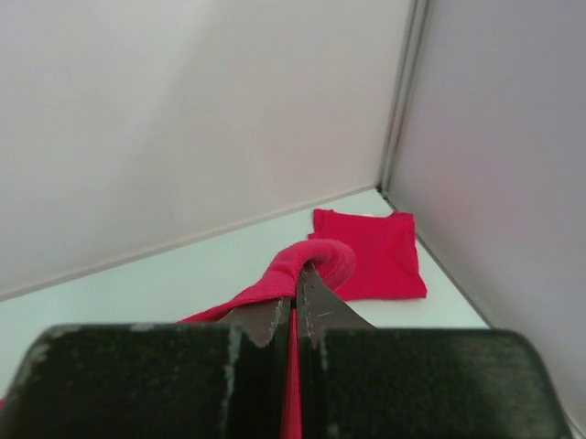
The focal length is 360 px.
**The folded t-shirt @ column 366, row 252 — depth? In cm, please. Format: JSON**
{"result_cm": 74.7}

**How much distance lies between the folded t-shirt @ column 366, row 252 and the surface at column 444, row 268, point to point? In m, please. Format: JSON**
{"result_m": 0.174}

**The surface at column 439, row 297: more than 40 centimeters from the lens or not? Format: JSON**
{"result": true}

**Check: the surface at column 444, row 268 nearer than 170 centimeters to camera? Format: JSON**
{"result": true}

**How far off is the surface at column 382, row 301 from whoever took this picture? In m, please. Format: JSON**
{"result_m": 0.700}

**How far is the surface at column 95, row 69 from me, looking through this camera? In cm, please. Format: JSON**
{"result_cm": 51.8}

